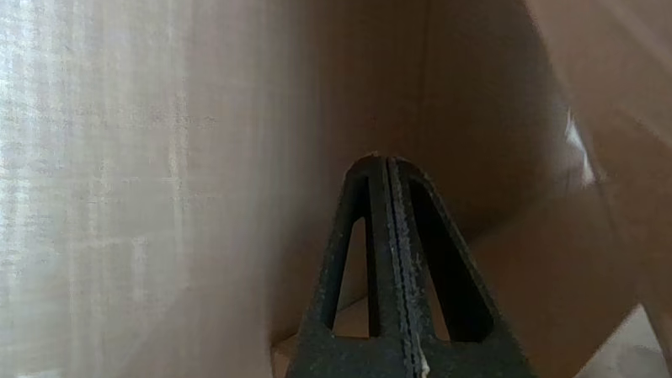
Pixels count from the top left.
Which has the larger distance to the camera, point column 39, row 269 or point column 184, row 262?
point column 184, row 262
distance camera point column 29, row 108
about 115 mm
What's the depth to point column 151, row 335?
about 146 mm
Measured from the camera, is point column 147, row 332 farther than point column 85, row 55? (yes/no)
yes
